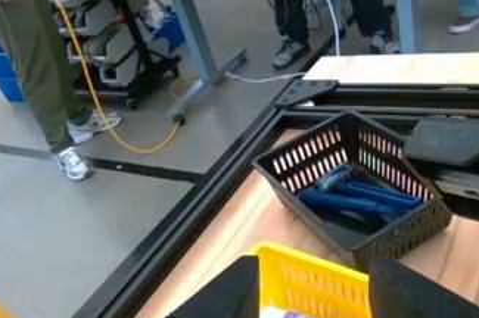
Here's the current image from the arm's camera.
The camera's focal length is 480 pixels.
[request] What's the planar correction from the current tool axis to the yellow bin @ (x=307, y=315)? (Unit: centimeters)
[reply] Right by 1.2 centimeters / down by 13.0 centimeters
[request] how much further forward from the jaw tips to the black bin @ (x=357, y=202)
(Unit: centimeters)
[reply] 28.4 centimeters
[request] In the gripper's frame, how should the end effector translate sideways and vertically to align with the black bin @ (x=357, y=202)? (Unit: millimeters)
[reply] Right by 60 millimeters / down by 86 millimeters
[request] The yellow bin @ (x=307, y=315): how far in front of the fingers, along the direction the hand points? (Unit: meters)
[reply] 0.181 meters
